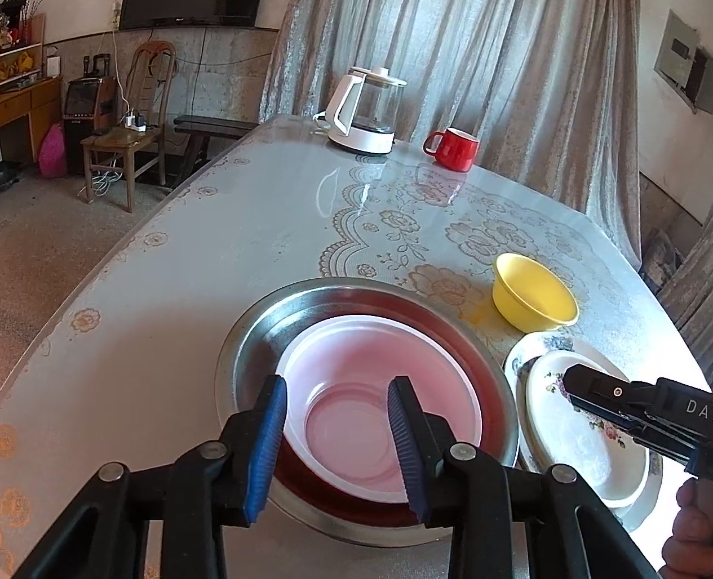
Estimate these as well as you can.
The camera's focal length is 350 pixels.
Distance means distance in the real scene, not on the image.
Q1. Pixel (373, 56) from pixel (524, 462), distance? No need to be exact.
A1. approx. 188 centimetres

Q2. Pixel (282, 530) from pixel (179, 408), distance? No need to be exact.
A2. approx. 10 centimetres

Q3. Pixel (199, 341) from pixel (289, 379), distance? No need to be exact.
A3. approx. 10 centimetres

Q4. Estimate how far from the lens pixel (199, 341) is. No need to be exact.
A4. approx. 23 centimetres

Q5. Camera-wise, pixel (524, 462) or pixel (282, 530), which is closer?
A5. pixel (282, 530)

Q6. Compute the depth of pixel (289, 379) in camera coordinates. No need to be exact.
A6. approx. 18 centimetres

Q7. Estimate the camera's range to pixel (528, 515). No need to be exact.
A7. approx. 6 centimetres

